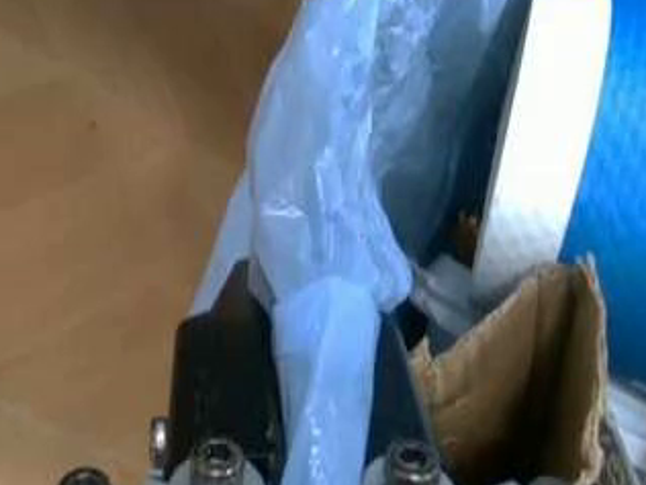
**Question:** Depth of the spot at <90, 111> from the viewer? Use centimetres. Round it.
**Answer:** 96

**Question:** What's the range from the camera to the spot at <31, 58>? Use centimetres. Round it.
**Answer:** 93

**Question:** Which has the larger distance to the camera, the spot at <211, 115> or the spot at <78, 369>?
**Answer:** spot at <211, 115>

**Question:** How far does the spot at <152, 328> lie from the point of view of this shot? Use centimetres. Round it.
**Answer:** 90

